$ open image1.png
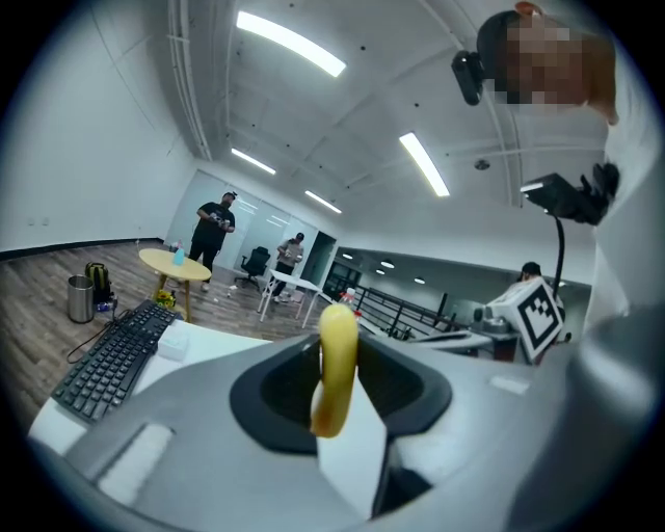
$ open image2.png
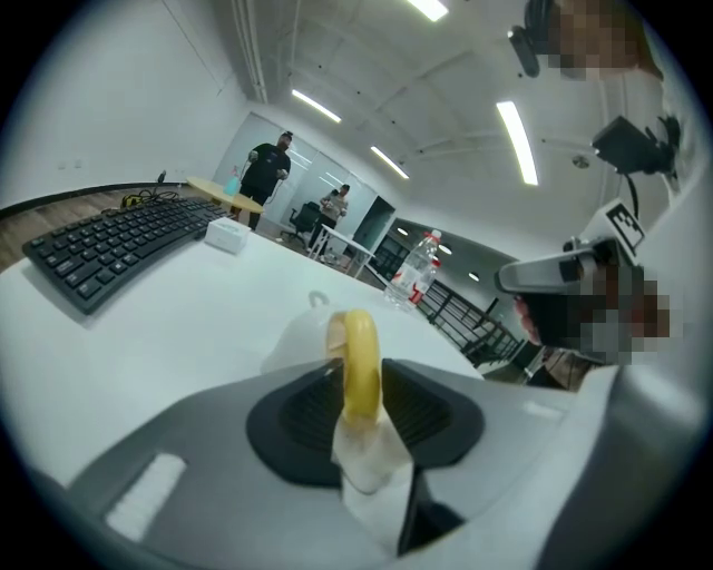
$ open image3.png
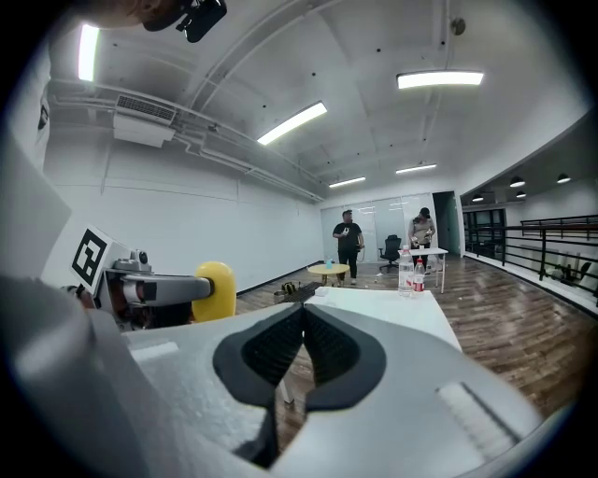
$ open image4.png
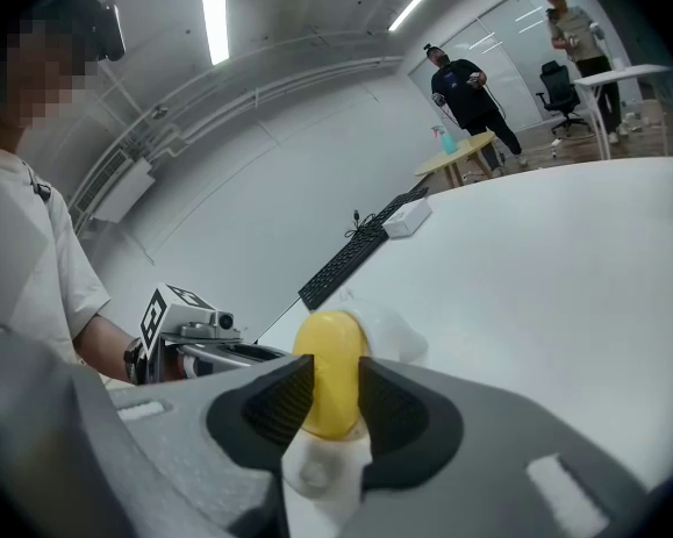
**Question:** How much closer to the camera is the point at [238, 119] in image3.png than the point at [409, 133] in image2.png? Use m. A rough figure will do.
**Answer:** 1.0

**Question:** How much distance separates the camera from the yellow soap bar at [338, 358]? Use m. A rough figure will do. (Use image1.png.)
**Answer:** 0.1

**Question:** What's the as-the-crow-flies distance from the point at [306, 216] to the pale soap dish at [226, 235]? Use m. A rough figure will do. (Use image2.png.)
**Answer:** 3.9

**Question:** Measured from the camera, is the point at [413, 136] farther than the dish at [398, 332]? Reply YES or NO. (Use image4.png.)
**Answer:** YES

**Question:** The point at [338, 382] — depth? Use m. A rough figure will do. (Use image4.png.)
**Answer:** 0.1

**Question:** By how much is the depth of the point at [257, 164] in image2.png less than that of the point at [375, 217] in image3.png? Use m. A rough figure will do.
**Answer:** 3.0

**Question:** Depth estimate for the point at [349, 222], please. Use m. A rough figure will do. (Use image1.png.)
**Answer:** 5.8

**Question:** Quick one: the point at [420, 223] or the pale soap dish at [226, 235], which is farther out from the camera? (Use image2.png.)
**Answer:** point at [420, 223]

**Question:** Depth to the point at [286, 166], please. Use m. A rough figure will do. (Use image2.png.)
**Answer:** 2.1

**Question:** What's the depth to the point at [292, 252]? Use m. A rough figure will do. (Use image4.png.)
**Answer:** 2.6

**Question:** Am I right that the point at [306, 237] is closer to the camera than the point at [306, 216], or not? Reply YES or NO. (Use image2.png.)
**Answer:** NO

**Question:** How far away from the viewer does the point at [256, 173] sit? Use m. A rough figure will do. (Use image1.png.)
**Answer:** 4.2

